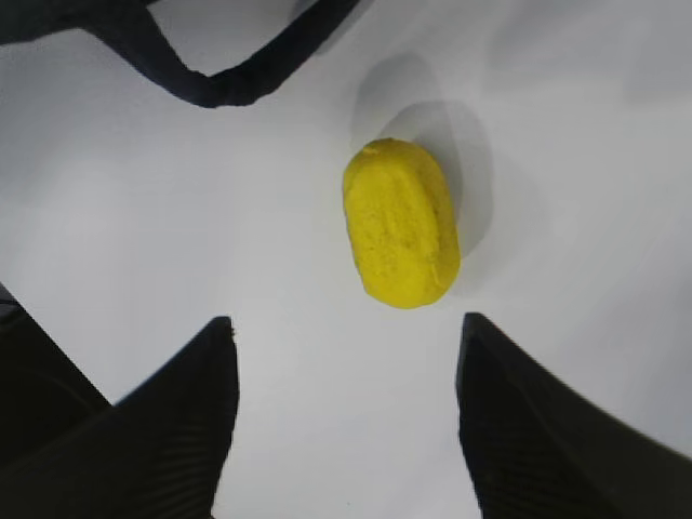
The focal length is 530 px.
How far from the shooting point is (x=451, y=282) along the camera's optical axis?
21.0 centimetres

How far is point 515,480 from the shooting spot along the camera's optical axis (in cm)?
8.6

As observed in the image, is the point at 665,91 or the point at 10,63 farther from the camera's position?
the point at 10,63

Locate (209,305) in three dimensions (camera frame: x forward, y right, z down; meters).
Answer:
(0.266, -0.070, 0.033)

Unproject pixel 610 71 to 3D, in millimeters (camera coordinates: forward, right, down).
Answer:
(212, 104, -67)

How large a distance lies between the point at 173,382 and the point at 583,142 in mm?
190

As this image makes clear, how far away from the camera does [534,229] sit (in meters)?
0.228

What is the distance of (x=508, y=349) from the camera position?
10.1cm

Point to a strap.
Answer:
[216,84]

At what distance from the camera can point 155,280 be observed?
0.269m

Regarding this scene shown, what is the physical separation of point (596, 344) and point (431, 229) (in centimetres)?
9.8

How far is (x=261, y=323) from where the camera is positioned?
262mm

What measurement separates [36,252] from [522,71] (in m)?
0.255

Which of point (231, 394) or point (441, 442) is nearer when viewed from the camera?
point (231, 394)

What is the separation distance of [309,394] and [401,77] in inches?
6.13

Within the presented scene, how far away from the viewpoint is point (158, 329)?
27.4 cm

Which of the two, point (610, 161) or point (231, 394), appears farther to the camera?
point (610, 161)

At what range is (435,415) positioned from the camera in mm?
251

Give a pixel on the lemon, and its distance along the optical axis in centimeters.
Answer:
(400, 223), 19.4 centimeters
